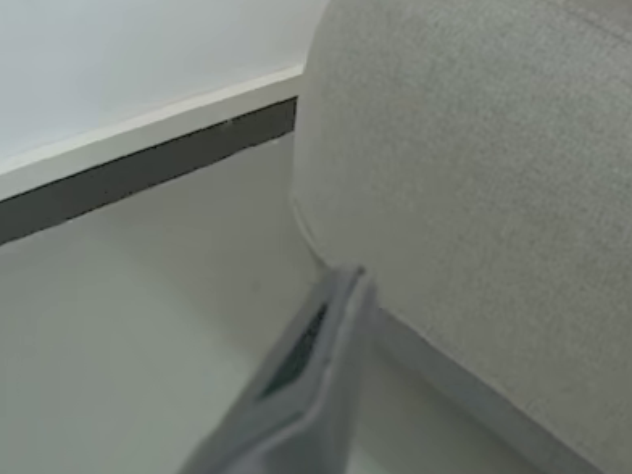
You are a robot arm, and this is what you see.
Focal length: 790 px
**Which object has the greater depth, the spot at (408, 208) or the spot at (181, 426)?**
the spot at (181, 426)

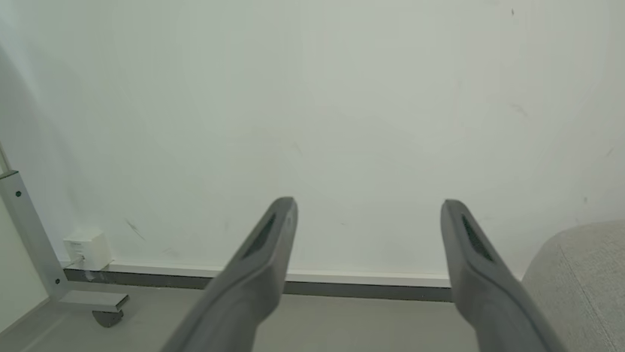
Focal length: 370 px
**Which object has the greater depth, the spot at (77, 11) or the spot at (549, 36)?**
the spot at (77, 11)

